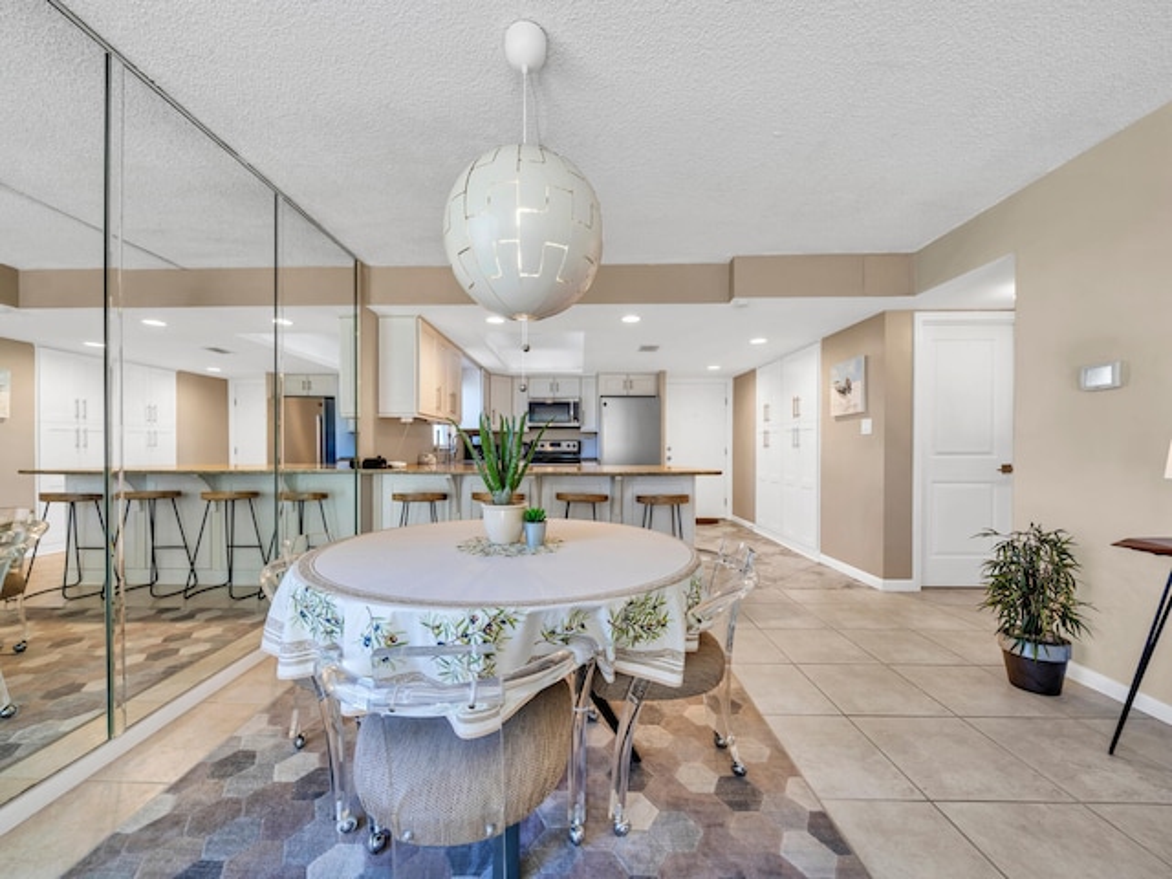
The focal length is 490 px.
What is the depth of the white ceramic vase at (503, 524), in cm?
172.1
